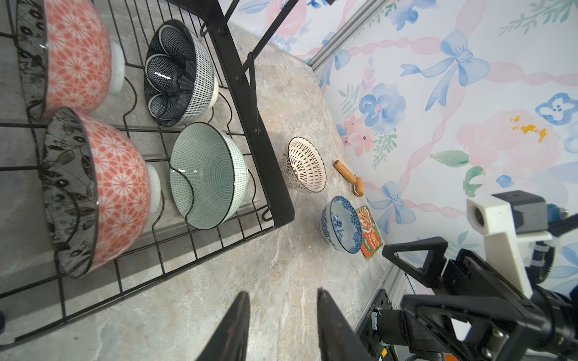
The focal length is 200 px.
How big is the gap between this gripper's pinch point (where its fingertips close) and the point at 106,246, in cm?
12.2

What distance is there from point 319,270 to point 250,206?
0.193 meters

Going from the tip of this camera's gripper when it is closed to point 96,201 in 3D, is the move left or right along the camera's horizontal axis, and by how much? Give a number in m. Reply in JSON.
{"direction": "left", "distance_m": 0.112}

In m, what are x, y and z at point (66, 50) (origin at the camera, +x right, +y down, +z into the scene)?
(-0.157, -0.090, 0.146)

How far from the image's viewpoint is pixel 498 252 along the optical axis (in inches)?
7.92

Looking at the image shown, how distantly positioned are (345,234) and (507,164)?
46.0 centimetres

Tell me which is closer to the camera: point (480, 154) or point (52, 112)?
point (52, 112)

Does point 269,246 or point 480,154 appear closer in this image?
point 269,246

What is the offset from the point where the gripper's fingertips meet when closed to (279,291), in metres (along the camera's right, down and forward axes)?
(-0.008, 0.112, 0.231)

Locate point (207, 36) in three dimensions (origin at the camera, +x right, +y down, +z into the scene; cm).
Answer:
(-15.4, -27.4, 40.1)

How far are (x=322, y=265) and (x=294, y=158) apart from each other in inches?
8.66

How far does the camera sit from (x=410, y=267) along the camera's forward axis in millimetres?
282

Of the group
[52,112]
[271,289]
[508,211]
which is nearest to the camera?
[52,112]

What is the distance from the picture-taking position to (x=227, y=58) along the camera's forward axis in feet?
1.210

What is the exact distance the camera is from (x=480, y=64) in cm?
52.6

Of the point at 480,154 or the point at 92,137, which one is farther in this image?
the point at 480,154

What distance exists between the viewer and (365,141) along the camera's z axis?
2.394ft

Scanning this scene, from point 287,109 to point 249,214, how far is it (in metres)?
0.314

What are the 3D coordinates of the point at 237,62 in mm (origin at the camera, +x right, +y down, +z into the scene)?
(-82, -198, 352)

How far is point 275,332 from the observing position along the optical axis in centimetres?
29.7

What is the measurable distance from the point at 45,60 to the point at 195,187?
6.36 inches

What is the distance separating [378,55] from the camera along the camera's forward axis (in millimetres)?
669

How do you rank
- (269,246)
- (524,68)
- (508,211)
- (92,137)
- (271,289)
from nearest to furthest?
(92,137) < (508,211) < (271,289) < (269,246) < (524,68)

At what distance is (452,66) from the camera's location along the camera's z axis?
1.840 feet

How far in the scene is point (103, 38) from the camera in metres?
0.169

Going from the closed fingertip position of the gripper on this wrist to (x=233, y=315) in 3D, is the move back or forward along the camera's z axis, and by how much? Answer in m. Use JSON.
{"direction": "back", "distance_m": 0.020}

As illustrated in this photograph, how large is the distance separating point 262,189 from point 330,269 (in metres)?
0.218
